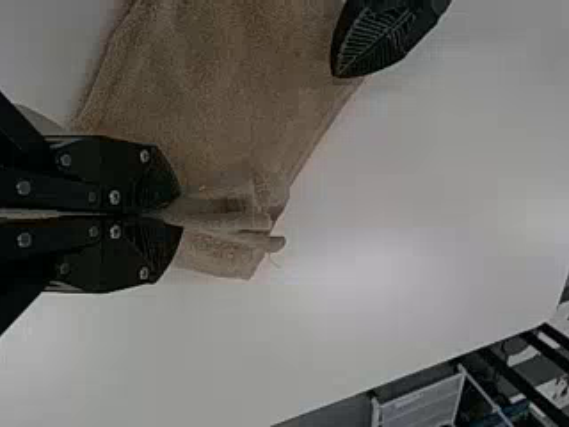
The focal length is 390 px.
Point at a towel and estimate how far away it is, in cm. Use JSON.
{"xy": [223, 98], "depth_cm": 29.3}
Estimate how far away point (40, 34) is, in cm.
24.3
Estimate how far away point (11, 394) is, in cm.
32.7
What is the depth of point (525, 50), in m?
0.407
